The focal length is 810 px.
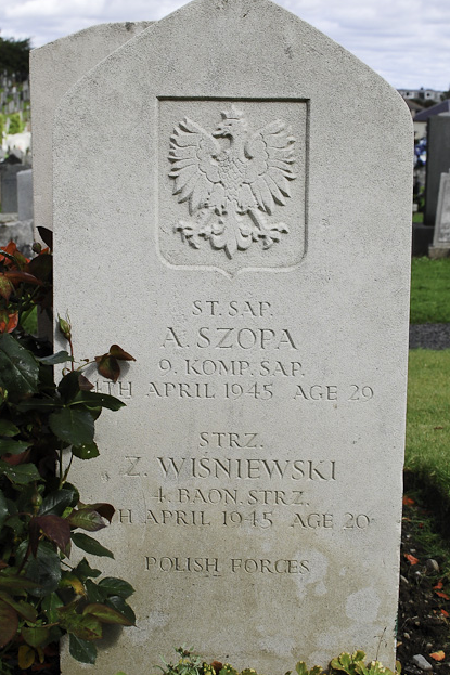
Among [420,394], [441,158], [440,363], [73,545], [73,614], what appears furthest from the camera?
[441,158]

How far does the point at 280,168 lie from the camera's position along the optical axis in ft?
8.82

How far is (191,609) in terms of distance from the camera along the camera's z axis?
2.89 metres

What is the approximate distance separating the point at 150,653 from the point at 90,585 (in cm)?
48

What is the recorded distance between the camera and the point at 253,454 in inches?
111

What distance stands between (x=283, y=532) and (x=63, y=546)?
100cm

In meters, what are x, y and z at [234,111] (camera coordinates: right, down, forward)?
(0.03, -0.74, 2.67)

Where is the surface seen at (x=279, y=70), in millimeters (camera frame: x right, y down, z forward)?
(175, -859, 2631)

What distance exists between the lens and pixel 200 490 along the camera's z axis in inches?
112

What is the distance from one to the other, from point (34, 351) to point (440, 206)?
10.7 m

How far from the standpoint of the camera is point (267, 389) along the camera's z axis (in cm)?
279

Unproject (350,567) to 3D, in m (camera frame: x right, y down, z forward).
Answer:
(0.44, 0.81, 2.85)

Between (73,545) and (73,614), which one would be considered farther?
(73,545)

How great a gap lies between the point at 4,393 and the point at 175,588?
0.96 meters

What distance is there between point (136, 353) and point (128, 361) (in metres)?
0.04

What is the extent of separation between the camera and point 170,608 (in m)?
2.89

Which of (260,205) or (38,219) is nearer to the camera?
(260,205)

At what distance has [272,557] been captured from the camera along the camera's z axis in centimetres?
287

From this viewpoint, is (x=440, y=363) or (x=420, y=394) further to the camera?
(x=440, y=363)

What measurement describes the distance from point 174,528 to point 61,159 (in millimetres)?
1316

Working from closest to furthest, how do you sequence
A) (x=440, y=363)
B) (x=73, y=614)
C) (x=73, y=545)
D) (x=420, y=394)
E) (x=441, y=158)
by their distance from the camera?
(x=73, y=614)
(x=73, y=545)
(x=420, y=394)
(x=440, y=363)
(x=441, y=158)

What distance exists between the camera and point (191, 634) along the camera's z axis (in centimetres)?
291

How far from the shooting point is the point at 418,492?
4.44 metres
